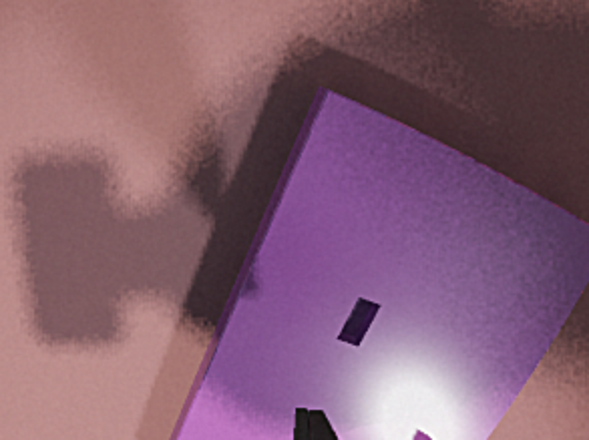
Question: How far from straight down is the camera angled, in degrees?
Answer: about 17 degrees

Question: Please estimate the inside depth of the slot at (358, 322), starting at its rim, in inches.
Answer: about 0.2 inches

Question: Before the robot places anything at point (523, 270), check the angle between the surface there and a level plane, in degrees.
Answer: about 0 degrees

